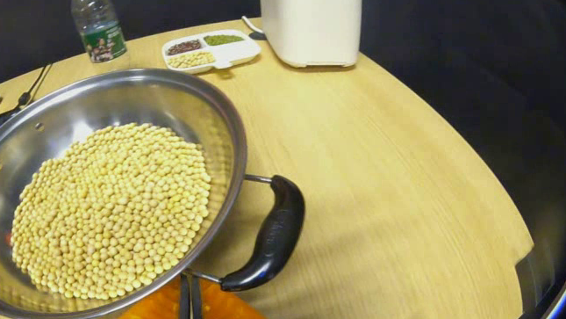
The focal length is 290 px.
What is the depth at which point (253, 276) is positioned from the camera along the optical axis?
4.78 inches

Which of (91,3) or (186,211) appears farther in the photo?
(91,3)

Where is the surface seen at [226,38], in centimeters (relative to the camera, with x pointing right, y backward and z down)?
(-8.4, -44.4, -24.1)

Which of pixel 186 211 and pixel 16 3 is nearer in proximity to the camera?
pixel 186 211

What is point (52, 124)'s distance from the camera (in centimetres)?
20.2

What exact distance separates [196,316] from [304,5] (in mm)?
361

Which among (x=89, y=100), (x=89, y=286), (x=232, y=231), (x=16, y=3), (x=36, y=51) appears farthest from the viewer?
(x=36, y=51)

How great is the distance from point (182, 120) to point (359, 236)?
18.1 centimetres

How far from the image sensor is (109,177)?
19.7 centimetres

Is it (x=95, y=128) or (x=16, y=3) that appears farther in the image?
(x=16, y=3)

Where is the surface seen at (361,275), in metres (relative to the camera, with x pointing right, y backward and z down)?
(0.061, -0.176, 0.088)

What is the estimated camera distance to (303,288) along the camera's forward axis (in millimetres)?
167

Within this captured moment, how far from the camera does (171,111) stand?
229 millimetres

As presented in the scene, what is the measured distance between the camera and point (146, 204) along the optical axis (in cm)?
18.3

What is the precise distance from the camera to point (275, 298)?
0.16 m

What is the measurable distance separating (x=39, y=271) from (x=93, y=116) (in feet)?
0.58

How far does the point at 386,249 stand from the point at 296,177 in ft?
0.34

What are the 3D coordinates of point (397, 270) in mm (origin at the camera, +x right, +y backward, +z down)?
(92, -179, 87)

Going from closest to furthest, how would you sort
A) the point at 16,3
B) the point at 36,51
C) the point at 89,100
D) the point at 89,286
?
the point at 89,286
the point at 89,100
the point at 16,3
the point at 36,51

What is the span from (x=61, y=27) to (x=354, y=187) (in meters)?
0.69

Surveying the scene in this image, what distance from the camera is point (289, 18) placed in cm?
32.1

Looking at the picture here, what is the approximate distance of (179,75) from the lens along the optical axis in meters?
0.21

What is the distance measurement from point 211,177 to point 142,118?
0.11m
